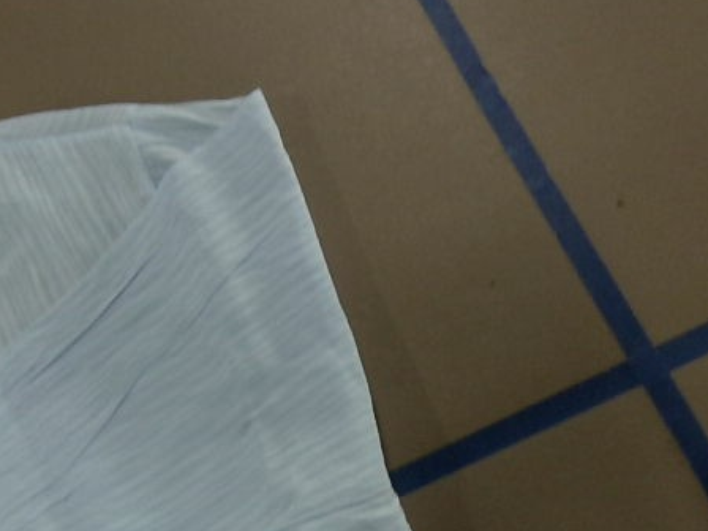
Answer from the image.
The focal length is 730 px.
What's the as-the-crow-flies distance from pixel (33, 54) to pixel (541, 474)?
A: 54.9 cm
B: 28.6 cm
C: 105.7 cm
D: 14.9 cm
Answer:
B: 28.6 cm
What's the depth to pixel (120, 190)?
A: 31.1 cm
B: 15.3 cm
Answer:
A: 31.1 cm
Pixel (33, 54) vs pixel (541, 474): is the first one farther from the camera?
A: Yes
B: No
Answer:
A: Yes
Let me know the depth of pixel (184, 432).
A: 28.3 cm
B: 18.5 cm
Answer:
A: 28.3 cm
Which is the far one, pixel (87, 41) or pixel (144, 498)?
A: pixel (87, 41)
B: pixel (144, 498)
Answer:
A: pixel (87, 41)
